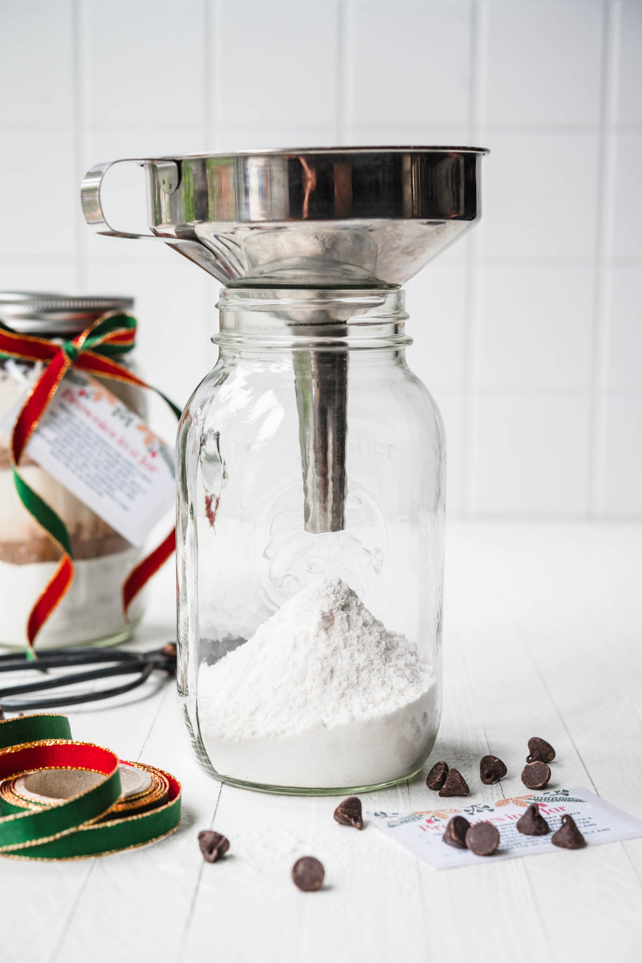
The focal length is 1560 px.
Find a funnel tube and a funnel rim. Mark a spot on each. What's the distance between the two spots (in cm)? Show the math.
Funnel tube: pixel (321, 435), depth ≈ 54.5 cm
Funnel rim: pixel (332, 150), depth ≈ 49.1 cm
Difference across the image ≈ 8.8 cm
Depth difference = 54.5 − 49.1 = 5.4 cm
Distance = √(difference across the image² + depth difference²) = √(8.8² + 5.4²) = 10.3 cm
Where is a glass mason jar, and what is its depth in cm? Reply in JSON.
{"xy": [312, 546], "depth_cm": 58.4}
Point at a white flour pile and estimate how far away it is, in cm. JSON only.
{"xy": [320, 698], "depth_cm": 54.4}
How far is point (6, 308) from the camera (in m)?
0.695
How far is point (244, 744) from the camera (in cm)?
55.0
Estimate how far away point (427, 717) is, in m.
0.564
